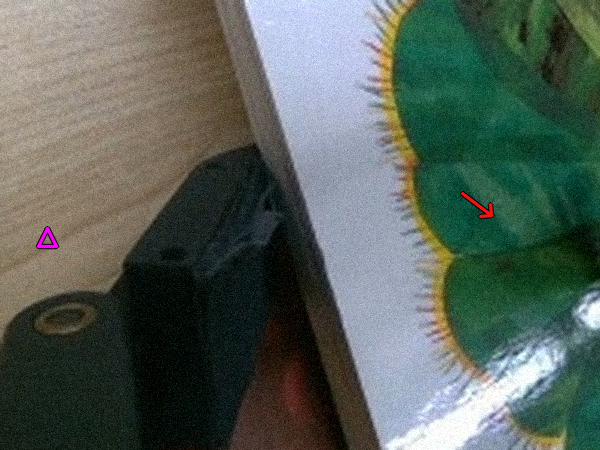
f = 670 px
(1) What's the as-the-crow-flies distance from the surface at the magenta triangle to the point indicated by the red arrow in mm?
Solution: 75
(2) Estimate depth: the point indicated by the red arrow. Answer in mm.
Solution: 86
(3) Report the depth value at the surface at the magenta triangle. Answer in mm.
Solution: 118
